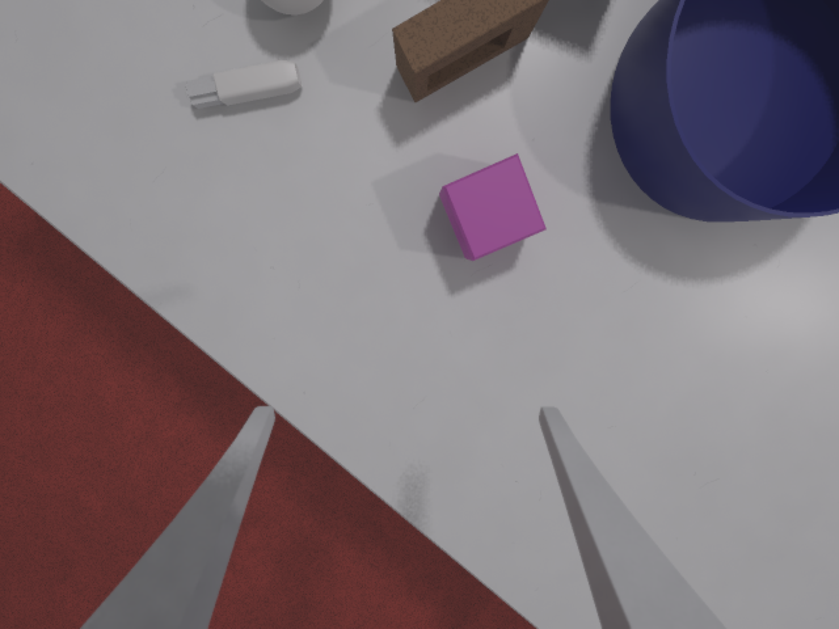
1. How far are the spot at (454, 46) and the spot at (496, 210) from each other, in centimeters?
7.3
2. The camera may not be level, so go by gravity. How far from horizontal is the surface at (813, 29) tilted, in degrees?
0
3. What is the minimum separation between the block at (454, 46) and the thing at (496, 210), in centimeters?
4.9
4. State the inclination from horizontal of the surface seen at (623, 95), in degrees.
89
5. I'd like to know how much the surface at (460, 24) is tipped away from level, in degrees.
0
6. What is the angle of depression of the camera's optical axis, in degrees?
81
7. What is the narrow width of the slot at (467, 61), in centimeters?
2.2
